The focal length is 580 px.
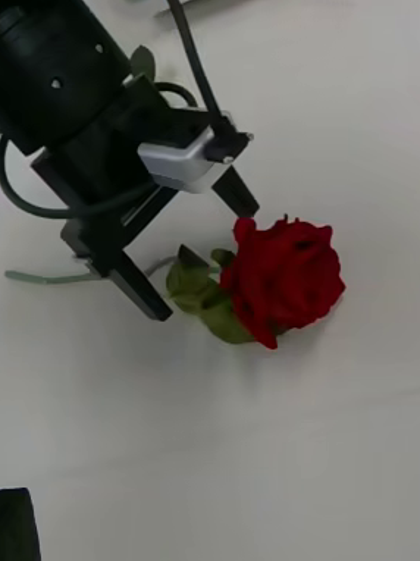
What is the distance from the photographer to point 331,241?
0.419 m

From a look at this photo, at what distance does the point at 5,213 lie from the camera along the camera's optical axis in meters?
0.582

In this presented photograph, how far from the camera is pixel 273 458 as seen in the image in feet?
1.205

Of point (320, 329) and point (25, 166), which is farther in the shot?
point (25, 166)

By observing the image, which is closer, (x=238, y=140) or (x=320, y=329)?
(x=238, y=140)

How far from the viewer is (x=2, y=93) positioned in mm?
318

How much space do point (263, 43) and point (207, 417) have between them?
0.363m

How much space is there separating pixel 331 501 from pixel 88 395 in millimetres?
192

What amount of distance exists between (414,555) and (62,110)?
306 mm

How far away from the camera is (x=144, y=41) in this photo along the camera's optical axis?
0.627 m

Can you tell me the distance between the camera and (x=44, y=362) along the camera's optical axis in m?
0.474

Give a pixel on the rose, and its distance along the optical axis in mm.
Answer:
(288, 278), 353 mm

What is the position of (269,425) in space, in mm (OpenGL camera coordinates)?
(38, -91, -377)

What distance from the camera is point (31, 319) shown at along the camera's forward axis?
1.643ft

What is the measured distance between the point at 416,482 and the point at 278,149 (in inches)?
10.79

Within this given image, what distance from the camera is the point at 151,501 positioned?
0.386m

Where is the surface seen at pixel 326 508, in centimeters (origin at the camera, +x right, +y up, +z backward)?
(6.7, -13.0, -34.2)

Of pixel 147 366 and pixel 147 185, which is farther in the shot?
pixel 147 366
